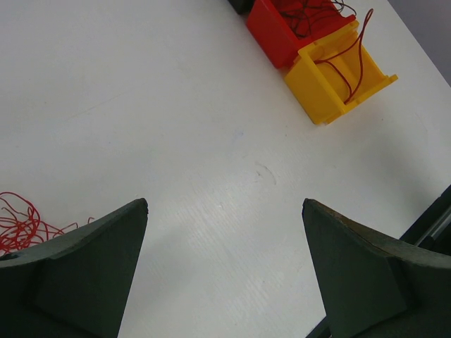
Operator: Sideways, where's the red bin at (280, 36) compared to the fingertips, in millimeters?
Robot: 84 millimeters to the right
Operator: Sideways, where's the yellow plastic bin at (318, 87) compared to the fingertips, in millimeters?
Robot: 141 millimeters to the right
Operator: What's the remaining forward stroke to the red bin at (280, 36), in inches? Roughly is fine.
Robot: 14 inches
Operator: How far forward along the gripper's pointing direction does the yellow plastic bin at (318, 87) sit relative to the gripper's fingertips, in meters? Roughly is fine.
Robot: 0.29 meters
